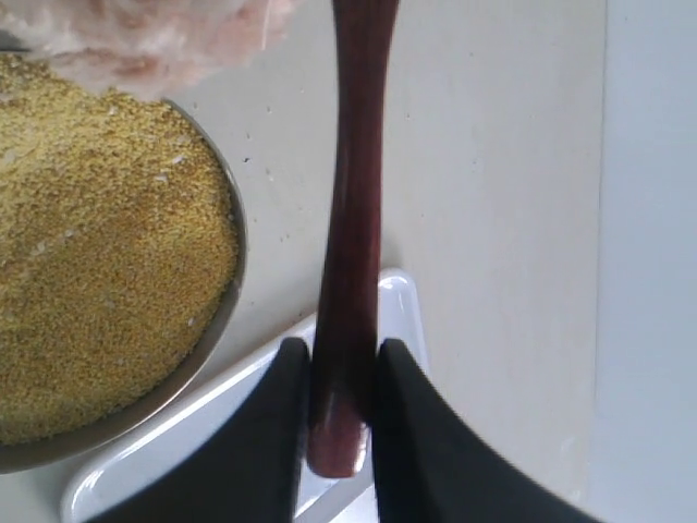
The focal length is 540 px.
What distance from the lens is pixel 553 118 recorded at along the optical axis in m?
0.46

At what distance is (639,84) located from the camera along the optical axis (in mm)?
459

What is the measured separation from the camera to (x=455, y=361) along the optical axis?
19.26 inches

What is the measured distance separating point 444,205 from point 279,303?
0.15 metres

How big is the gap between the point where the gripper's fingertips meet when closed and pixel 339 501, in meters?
0.37

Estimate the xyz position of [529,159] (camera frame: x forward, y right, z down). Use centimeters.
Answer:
(45.8, 15.6, -6.7)

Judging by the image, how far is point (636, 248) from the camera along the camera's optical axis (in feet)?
1.79

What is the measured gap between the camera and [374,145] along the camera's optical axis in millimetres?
109

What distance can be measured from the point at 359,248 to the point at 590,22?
434 mm

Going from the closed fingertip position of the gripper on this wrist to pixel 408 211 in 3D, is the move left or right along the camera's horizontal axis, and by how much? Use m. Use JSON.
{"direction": "right", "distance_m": 0.046}

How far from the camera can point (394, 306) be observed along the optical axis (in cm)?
40.9

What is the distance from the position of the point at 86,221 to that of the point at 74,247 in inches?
0.44

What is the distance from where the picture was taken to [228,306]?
23.5 cm

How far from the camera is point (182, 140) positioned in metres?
0.21

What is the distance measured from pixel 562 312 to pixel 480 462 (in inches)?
22.03

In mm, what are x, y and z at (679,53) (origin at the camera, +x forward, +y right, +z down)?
(421, 259, -143)

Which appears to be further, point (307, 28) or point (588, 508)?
point (588, 508)

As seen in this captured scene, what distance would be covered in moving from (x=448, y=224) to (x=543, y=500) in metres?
0.36

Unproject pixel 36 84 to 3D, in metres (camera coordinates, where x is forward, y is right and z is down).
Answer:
(0.172, -0.098, -0.049)

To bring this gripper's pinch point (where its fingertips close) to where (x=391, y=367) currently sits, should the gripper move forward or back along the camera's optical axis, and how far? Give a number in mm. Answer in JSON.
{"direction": "back", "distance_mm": 18}

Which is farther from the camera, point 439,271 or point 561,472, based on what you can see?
point 561,472

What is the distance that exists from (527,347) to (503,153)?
0.766 feet

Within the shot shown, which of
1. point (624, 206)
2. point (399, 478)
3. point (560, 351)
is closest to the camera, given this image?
point (399, 478)

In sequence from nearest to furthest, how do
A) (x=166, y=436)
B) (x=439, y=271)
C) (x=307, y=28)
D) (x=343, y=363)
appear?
(x=343, y=363) < (x=307, y=28) < (x=166, y=436) < (x=439, y=271)

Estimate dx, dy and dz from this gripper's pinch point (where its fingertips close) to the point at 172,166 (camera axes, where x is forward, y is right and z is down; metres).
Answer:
(0.088, -0.067, -0.060)

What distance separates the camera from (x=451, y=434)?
3.22 inches

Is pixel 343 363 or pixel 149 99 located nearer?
pixel 343 363
